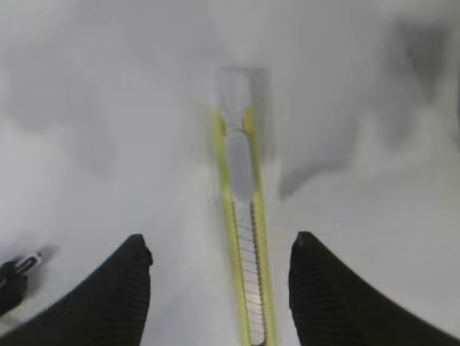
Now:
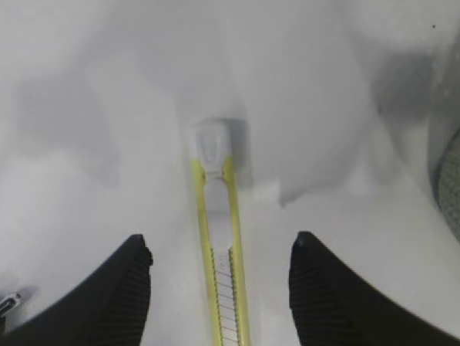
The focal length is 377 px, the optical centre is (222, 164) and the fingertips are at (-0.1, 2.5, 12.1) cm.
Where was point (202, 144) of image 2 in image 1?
[222, 95]
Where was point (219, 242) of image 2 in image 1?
[240, 195]
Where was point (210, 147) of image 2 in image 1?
[231, 98]
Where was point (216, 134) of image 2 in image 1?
[237, 84]
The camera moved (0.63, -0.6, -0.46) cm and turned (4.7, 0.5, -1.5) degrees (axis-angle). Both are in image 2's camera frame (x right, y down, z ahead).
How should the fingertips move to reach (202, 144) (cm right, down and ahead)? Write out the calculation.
In image 1: (222, 95)
Lens distortion: small
Corrected for the turn = (222, 95) rotated by (-4.7, -0.5, 1.5) degrees = (220, 127)
Shift in x = 220 - 202 = 18 px
Pixels from centre = 220 - 222 = -2 px
Depth = (focal length * move right - pixels from centre * move ahead) / shift = (377 * 0.63 - (-2) * (-0.46)) / 18 = (237.51 - 0.92) / 18 = 236.59 / 18 = 13.1 cm
Right of the camera = (x - centre x) * depth / focal length = (202 - 222) * 13.1 / 377 = -0.7 cm
Down from the camera = (y - centre y) * depth / focal length = (144 - 164) * 13.1 / 377 = -0.7 cm
Offset = (right, down, depth) - fingertips = (-0.7, -0.7, 13.1) - (-0.1, 2.5, 12.1) = (-0.6, -3.2, 1.0) cm
Between the fingers? no
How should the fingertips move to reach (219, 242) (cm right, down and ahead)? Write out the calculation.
In image 1: (240, 195)
Lens distortion: small
Corrected for the turn = (240, 195) rotated by (-4.7, -0.5, 1.5) degrees = (236, 227)
Shift in x = 236 - 219 = 17 px
Pixels from centre = 236 - 222 = 14 px
Depth = (focal length * move right - pixels from centre * move ahead) / shift = (377 * 0.63 - 14 * (-0.46)) / 17 = (237.51 - (-6.44)) / 17 = 243.95 / 17 = 14.3 cm
Right of the camera = (x - centre x) * depth / focal length = (219 - 222) * 14.3 / 377 = -0.1 cm
Down from the camera = (y - centre y) * depth / focal length = (242 - 164) * 14.3 / 377 = 3.0 cm
Offset = (right, down, depth) - fingertips = (-0.1, 3.0, 14.3) - (-0.1, 2.5, 12.1) = (0.0, 0.5, 2.2) cm
Between the fingers? no
